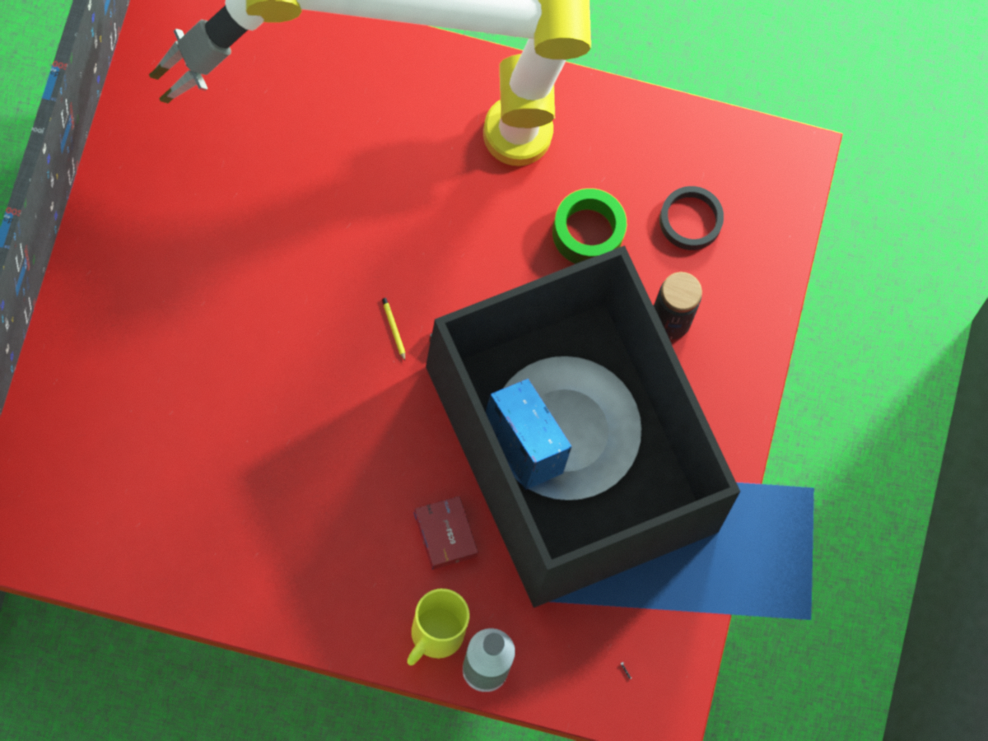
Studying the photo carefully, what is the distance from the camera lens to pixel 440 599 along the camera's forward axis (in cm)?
484.3

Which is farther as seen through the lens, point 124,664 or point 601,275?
point 124,664

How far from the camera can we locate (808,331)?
5.766 metres

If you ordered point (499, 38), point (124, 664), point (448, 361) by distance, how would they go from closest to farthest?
point (448, 361) → point (124, 664) → point (499, 38)

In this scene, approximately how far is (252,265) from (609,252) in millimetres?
560

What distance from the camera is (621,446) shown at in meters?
4.977

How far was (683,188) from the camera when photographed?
5103mm

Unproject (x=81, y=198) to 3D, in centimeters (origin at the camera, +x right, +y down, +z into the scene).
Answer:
(-62.0, -25.8, 504.7)

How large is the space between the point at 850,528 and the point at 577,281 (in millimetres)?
992

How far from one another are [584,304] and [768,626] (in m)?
0.850

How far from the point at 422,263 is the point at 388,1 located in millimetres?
477

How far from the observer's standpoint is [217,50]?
190.84 inches

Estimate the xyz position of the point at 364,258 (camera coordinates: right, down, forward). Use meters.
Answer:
(-0.195, -0.169, 5.053)

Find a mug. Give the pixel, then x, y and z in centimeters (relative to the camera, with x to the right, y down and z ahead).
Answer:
[439, 625], at (-8.0, 37.0, 488.3)

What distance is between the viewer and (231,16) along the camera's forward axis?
4.816m

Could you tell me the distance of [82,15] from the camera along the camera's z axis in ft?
15.479

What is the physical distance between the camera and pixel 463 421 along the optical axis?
4879 mm

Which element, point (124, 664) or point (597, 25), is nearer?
point (124, 664)
